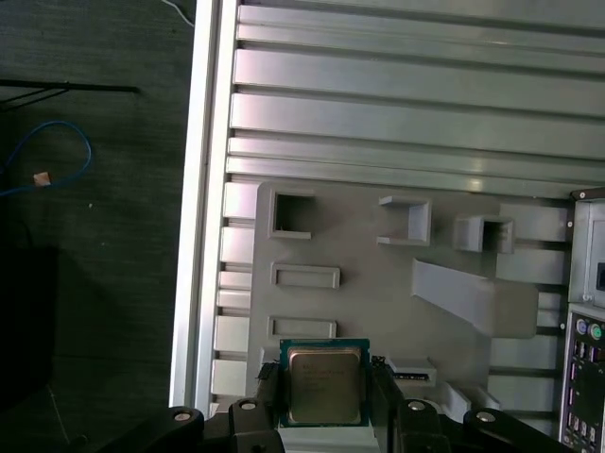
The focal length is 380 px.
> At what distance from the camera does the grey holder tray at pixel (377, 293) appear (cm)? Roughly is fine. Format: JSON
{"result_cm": 33}
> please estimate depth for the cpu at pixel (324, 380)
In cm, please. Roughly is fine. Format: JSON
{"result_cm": 15}
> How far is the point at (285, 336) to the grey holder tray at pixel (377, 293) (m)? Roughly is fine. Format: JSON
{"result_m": 0.09}
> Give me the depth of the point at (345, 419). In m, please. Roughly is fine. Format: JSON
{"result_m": 0.15}
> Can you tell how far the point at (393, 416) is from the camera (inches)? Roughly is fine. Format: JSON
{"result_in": 4}
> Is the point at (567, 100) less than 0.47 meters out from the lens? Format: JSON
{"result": true}
